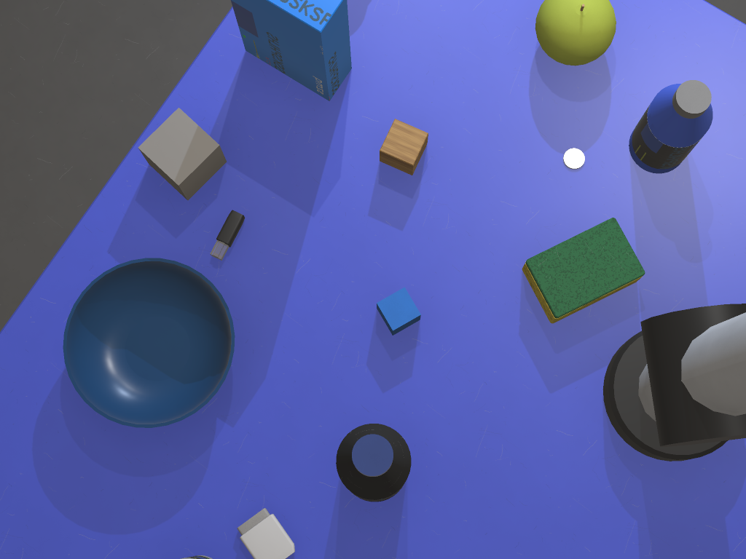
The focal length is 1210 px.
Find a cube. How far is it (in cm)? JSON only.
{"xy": [183, 153], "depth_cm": 109.9}
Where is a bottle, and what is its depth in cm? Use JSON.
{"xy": [672, 127], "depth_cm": 104.3}
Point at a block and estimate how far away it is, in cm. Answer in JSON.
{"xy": [403, 147], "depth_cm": 111.8}
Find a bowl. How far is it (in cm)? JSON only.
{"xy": [148, 343], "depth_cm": 111.5}
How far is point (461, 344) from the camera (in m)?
1.116
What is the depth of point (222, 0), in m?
2.173
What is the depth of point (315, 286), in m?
1.128
